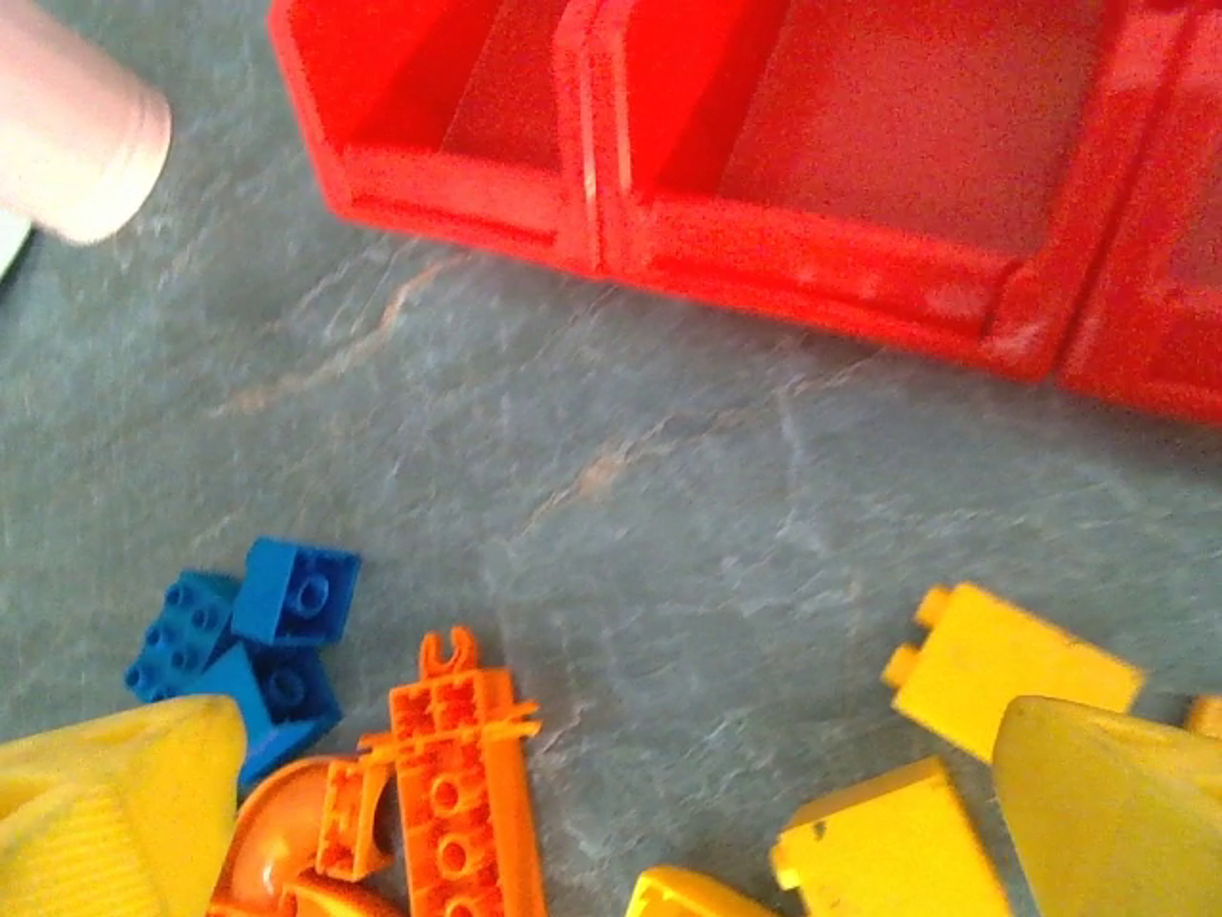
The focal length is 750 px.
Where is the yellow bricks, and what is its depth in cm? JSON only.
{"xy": [1012, 669], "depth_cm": 15.8}
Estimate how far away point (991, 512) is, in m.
0.195
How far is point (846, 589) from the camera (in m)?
0.205
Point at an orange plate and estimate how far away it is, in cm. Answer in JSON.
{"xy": [461, 774], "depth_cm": 21.4}
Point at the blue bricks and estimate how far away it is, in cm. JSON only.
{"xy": [285, 602], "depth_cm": 24.6}
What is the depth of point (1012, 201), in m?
0.208
